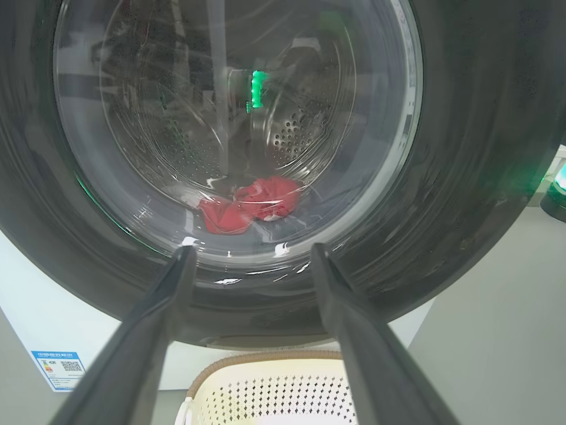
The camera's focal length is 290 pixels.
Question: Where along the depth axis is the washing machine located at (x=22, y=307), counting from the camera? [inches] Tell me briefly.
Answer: Approximately 13 in.

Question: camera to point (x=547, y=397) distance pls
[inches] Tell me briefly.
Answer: Estimated at 21 in.

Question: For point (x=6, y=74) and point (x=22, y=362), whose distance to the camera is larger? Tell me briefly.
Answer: Point (x=22, y=362) is the more distant one.

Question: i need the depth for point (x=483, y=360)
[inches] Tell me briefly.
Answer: Roughly 24 in.

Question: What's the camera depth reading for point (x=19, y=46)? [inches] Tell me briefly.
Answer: Around 8 in.

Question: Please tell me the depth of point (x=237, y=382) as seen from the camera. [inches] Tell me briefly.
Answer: About 16 in.

